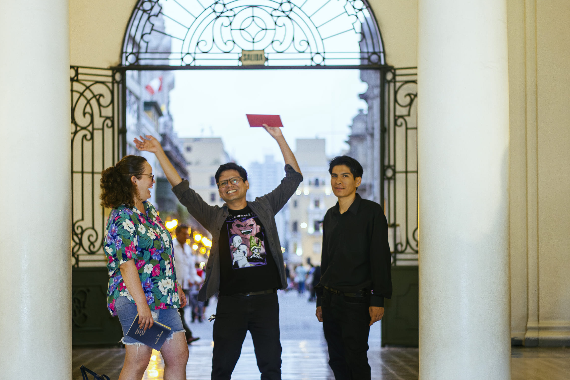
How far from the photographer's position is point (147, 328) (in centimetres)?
485

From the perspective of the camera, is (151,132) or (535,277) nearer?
(535,277)

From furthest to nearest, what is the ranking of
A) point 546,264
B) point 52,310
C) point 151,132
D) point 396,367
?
point 151,132 → point 546,264 → point 396,367 → point 52,310

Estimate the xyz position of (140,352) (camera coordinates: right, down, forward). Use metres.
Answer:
(-0.92, 1.03, 4.91)

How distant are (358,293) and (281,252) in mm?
587

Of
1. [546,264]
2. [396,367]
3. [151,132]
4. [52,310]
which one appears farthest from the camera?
[151,132]

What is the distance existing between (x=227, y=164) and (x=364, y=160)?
4303 cm

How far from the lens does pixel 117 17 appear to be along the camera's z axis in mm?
11378

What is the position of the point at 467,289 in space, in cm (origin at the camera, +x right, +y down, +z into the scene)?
(114, 62, 493)

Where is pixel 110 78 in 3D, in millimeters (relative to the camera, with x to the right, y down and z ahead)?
(-2541, -1626, 11343)

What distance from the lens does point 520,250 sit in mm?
10753

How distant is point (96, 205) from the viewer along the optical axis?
11302 mm

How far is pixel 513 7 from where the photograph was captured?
10.9m

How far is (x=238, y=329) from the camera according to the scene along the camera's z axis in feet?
17.0

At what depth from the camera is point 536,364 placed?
8784mm

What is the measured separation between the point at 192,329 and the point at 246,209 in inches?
389

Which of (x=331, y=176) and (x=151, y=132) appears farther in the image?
(x=151, y=132)

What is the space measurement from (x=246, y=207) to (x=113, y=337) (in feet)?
20.0

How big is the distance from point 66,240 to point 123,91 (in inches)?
257

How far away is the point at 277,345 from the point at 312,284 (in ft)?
64.9

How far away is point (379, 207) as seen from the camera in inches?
211

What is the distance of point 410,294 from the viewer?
11.0 metres

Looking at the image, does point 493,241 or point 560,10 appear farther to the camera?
point 560,10
